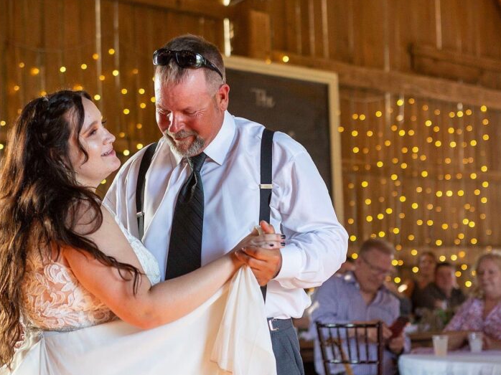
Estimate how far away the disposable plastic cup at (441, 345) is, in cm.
527.7
